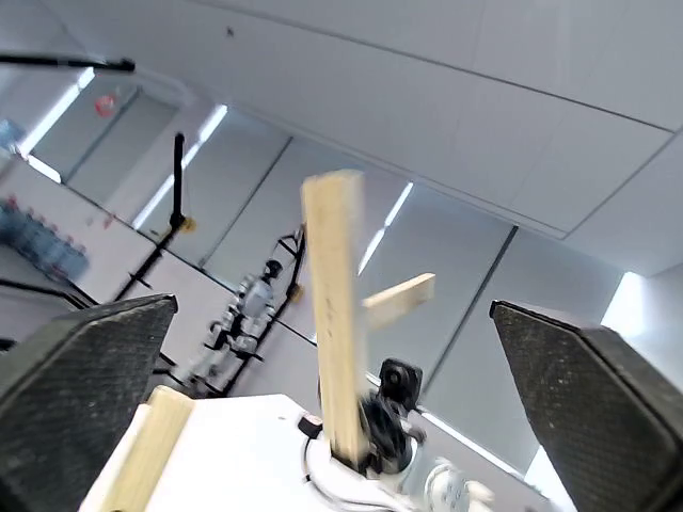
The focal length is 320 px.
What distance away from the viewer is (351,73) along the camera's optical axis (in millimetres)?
2122

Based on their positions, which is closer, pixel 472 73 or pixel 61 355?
pixel 61 355

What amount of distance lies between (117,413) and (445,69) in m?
2.13

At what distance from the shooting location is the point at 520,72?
1.55 metres

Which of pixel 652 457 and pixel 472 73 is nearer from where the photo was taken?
pixel 652 457

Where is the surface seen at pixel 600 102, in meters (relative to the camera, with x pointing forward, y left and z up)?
(1.478, -1.185, 0.807)

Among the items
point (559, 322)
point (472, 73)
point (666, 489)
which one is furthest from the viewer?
point (472, 73)

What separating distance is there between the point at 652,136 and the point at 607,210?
0.61 metres

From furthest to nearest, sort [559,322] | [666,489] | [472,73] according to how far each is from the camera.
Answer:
[472,73] > [559,322] > [666,489]

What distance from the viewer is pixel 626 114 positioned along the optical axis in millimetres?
1458

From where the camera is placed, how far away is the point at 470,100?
6.009ft

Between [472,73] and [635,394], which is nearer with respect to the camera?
[635,394]

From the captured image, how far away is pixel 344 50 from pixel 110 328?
2.39 meters

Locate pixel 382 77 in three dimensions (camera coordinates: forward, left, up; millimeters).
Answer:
(2016, -257, 1253)

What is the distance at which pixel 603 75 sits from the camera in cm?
137.3

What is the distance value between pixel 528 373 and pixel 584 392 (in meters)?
0.02

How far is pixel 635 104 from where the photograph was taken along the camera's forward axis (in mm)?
1402

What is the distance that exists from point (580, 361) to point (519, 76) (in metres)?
1.99

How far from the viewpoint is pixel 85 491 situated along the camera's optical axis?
6.7cm

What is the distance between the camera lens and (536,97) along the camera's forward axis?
1.61 metres

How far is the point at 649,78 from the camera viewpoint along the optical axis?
1.29m

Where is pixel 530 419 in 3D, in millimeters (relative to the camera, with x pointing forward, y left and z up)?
(82, -48, -35)
